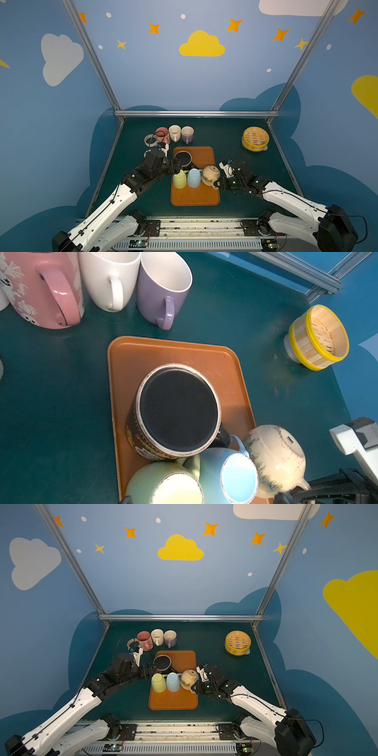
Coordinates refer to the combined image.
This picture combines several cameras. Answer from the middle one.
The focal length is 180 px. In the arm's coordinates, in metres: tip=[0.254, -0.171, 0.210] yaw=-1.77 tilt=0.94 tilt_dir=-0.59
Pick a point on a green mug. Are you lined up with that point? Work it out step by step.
Green mug: pixel (170, 500)
Where the gripper would land, going straight down: (155, 486)
Error right in the image ≈ 0.015 m
Error up in the image ≈ -0.012 m
Image right, in the arm's axes = (cos(yaw), sin(yaw)) = (cos(-1.77), sin(-1.77)) = (-0.198, -0.980)
Image up, in the arm's axes = (-sin(yaw), cos(yaw)) = (0.980, -0.198)
Move = error right × image right + error up × image up = 0.015 × (-0.198, -0.980) + (-0.012) × (0.980, -0.198) = (-0.015, -0.012) m
New position = tip + move = (0.254, -0.171) + (-0.015, -0.012) = (0.239, -0.183) m
Distance to move = √((-0.015)² + (-0.012)²) = 0.019 m
Lined up (within 0.02 m)? 0.019 < 0.02, so yes
